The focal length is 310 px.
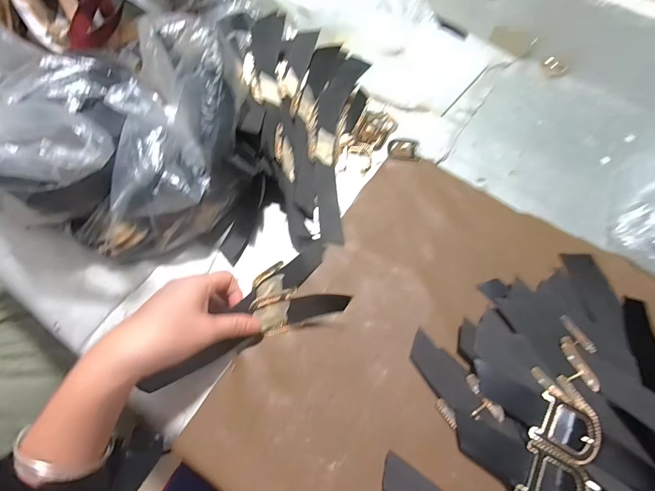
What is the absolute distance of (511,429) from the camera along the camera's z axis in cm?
30.0

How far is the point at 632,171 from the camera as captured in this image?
0.45 meters

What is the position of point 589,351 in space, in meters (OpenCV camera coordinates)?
(0.284, 0.115, 0.341)

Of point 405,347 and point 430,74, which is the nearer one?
point 405,347

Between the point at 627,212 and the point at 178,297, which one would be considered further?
the point at 627,212

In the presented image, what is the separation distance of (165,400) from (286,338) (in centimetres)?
13.7

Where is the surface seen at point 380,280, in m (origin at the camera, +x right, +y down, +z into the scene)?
(0.064, 0.042, 0.378)

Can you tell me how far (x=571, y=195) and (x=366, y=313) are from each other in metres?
0.36

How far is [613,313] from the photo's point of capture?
0.34 metres

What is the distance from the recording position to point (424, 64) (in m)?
0.55

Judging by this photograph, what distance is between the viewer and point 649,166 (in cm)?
44.7

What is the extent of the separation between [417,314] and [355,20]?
483 mm

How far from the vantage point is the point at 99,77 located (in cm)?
32.3

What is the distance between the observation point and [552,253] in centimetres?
38.9

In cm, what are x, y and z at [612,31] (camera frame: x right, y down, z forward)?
(45.2, -34.0, 49.9)

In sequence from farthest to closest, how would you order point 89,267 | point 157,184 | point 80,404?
point 89,267 → point 157,184 → point 80,404

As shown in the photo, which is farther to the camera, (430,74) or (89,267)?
(430,74)

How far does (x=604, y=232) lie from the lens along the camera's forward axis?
0.43 metres

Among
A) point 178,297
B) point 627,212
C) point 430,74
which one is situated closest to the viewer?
point 178,297

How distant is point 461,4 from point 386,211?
46.9 cm

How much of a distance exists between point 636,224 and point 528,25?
0.40 metres

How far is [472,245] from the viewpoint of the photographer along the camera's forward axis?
409 millimetres

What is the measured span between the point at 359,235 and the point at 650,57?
542mm
